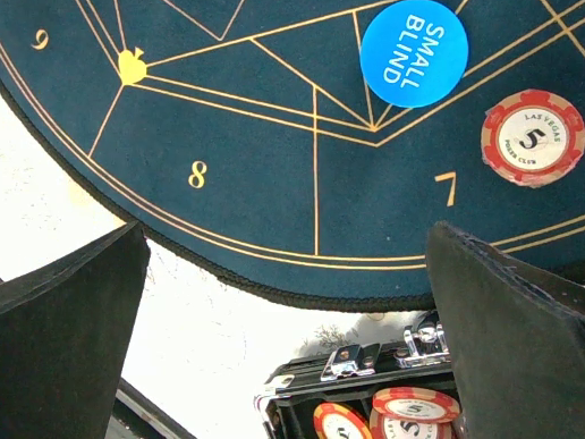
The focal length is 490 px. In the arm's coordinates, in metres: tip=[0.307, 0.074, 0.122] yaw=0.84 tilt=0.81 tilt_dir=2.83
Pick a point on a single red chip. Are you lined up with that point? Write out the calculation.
Single red chip: pixel (534, 136)
Spot straight below the gripper: (376, 176)
Error right in the image ≈ 0.071 m
Error up in the image ≈ 0.023 m
Image right, in the arm's axes = (cos(yaw), sin(yaw)) = (cos(0.84), sin(0.84)) = (0.667, 0.745)
Image up, in the arm's axes = (-sin(yaw), cos(yaw)) = (-0.745, 0.667)
Move = error right * image right + error up * image up = 0.071 * (0.667, 0.745) + 0.023 * (-0.745, 0.667) = (0.030, 0.068) m
New position = tip + move = (0.307, 0.074) + (0.030, 0.068) = (0.337, 0.142) m
Distance to move = sqrt(0.030^2 + 0.068^2) = 0.074 m
Lined up (within 0.02 m)? 0.074 >= 0.02, so no
